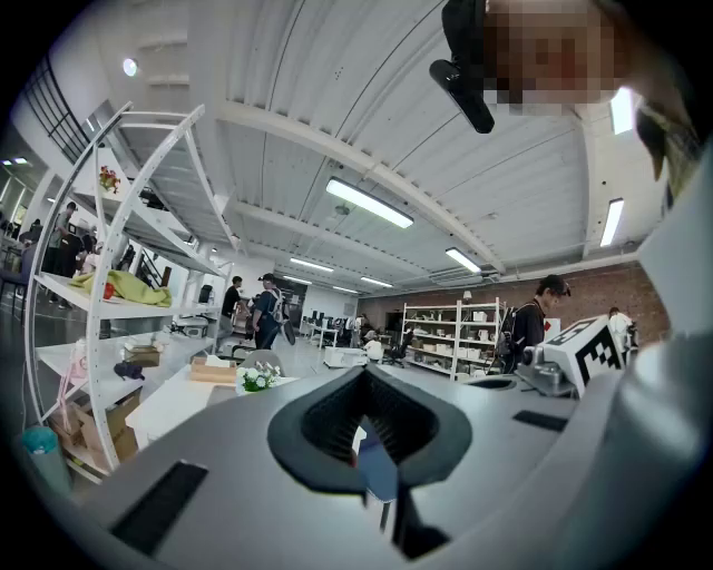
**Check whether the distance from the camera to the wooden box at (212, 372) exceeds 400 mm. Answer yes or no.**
Yes

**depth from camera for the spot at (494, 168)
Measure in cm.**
Roughly 135.0 cm from the viewpoint.

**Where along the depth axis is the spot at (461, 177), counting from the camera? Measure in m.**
Roughly 1.619 m from the viewpoint.

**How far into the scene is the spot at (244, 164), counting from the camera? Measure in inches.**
Somewhere near 69.4 in.

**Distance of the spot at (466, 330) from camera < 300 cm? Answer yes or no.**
No

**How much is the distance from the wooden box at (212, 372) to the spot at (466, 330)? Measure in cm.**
Straight line: 483.9 cm.

